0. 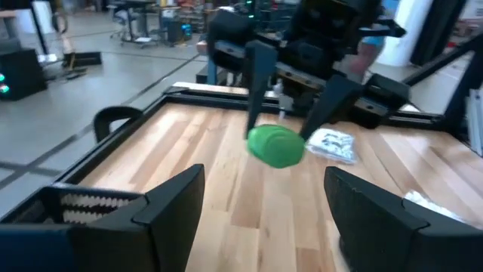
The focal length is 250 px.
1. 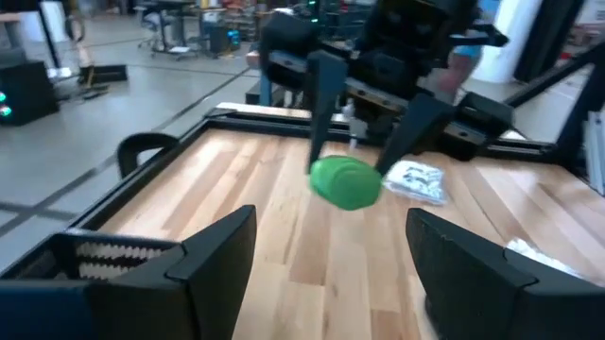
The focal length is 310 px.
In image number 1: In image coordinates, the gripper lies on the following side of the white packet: left.
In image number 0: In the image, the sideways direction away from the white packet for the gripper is left.
